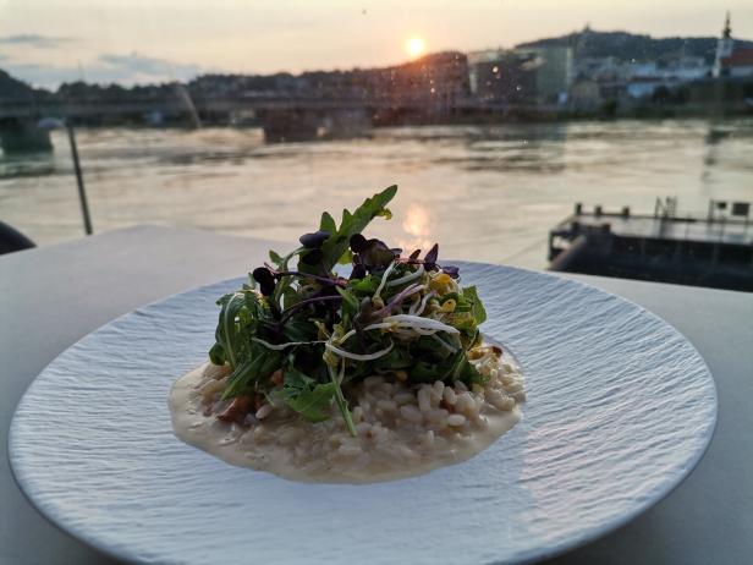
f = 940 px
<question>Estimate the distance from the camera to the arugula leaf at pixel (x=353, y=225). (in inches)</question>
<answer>It's 16.3 in away.</answer>
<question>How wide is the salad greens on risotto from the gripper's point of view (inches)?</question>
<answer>That'd be about 4.4 in.</answer>
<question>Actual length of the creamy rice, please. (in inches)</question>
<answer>Roughly 5.0 in.</answer>
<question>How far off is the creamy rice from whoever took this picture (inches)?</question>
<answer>Its depth is about 14.0 in.</answer>
